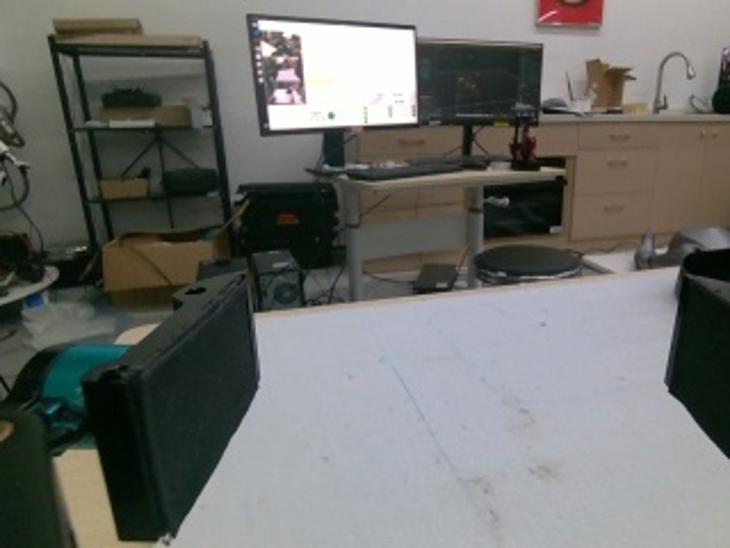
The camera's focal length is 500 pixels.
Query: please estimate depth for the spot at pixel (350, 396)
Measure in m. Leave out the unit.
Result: 0.328
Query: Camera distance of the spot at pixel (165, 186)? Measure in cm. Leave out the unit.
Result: 284.4
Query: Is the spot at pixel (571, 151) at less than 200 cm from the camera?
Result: No
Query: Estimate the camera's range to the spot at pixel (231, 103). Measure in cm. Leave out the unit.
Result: 292.6
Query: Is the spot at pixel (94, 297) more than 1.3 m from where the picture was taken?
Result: Yes
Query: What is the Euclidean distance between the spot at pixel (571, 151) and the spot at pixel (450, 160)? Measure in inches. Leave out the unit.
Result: 47.9
